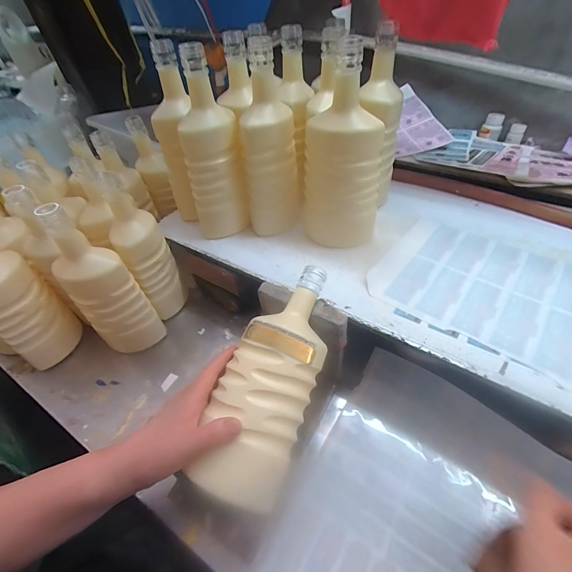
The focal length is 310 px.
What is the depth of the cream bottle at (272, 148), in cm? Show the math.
Edge pixels: (259, 35), (274, 235)
Real size: about 29.3 cm
Apparent size = sqrt((274 - 259)^2 + (235 - 35)^2) = 201 px
Distance = focal length * real size / apparent size = 310 * 29.3 / 201 = 45.2 cm
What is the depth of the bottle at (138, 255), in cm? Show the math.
Edge pixels: (103, 172), (175, 315)
Real size: about 25.6 cm
Apparent size = sqrt((175 - 103)^2 + (315 - 172)^2) = 160 px
Distance = focal length * real size / apparent size = 310 * 25.6 / 160 = 49.6 cm
